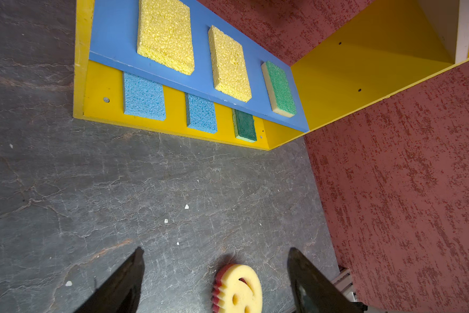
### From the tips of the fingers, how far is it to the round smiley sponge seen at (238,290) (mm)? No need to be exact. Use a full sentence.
The gap from the gripper tips to the round smiley sponge seen at (238,290) is around 297 millimeters.

